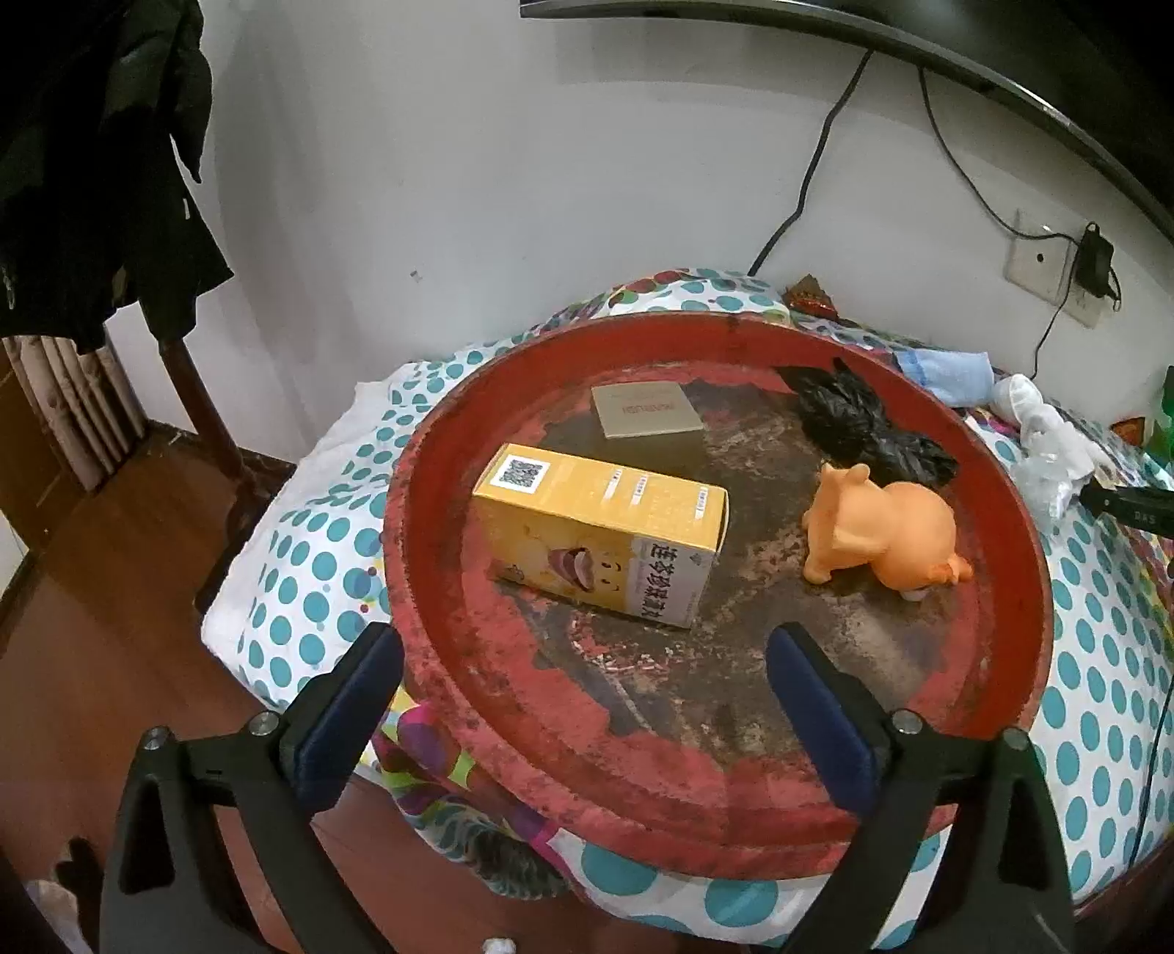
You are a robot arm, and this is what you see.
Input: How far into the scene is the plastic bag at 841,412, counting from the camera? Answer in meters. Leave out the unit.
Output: 0.221
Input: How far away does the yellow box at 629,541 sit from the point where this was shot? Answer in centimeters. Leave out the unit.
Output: 14.4
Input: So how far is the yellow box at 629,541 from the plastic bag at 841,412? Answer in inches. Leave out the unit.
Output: 6.4
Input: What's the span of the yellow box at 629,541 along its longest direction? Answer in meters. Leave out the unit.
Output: 0.085
